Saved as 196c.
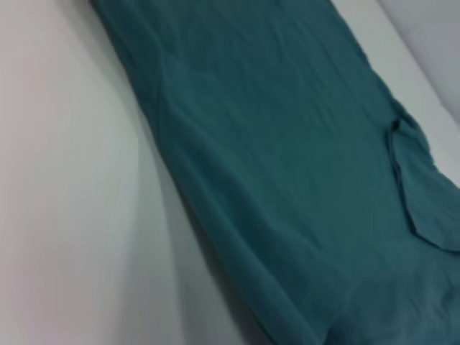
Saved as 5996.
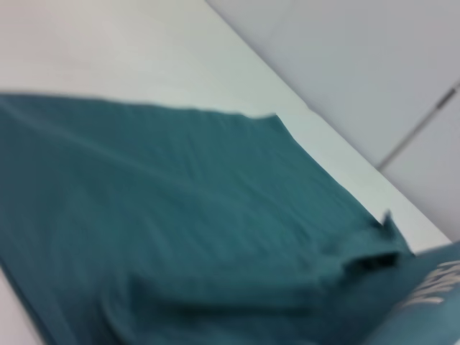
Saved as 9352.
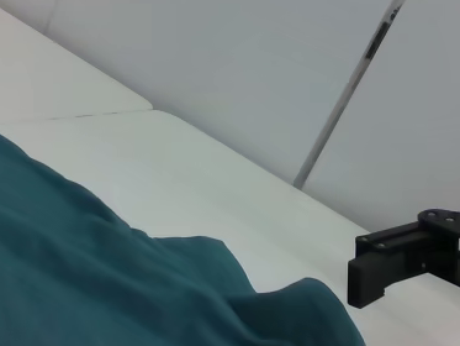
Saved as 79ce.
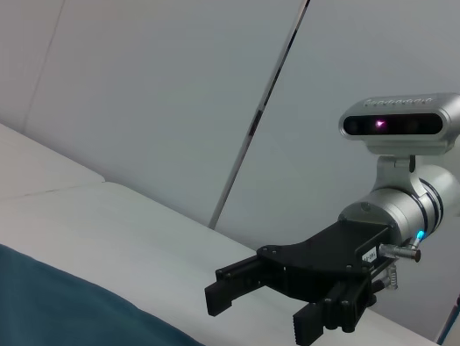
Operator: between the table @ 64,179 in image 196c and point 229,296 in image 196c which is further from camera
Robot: Probably point 229,296 in image 196c.
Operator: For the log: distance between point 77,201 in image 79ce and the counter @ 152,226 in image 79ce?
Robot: Roughly 10.8 centimetres in a straight line.
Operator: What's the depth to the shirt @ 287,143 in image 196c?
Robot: The depth is 37.8 centimetres.
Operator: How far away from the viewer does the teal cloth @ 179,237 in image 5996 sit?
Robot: I'd estimate 34.8 centimetres.
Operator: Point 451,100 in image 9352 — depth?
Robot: Roughly 75.9 centimetres.
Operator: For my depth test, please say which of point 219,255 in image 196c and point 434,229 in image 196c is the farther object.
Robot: point 434,229 in image 196c
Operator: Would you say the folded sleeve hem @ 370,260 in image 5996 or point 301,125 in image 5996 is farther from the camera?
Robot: Point 301,125 in image 5996, by depth.
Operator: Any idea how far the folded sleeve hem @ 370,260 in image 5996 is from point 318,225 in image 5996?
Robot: That's roughly 7.0 centimetres.
